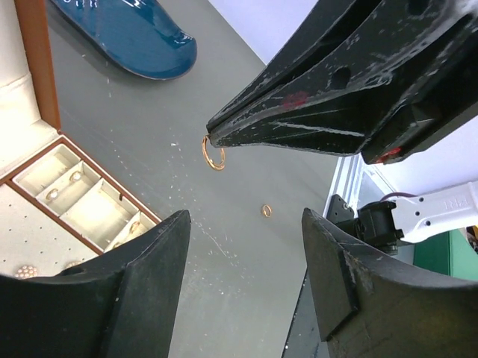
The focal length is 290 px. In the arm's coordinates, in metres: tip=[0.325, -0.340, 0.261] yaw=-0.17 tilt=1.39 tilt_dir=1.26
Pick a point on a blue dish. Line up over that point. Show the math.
Blue dish: pixel (135, 33)
Spot straight below the gripper: (118, 276)
Offset right in the picture ≈ -0.050 m (measured in the arm's xy plane; from this camera angle, the point appears right of the landing spot)
Offset up in the picture ≈ 0.339 m
Picture right, in the arm's axes = (cos(yaw), sin(yaw)) = (cos(-0.17), sin(-0.17)) = (0.986, -0.169)
Picture up, in the arm's axes = (-sin(yaw), cos(yaw)) = (0.169, 0.986)
Move = offset right · picture right + offset up · picture up = -0.050 · (0.986, -0.169) + 0.339 · (0.169, 0.986) = (0.008, 0.343) m
New position = tip + move = (0.325, -0.340) + (0.008, 0.343) = (0.333, 0.003) m
Distance to move = √(0.008² + 0.343²) = 0.343 m
Lined up to begin with (within 0.02 m)? 0.343 ≥ 0.02, so no
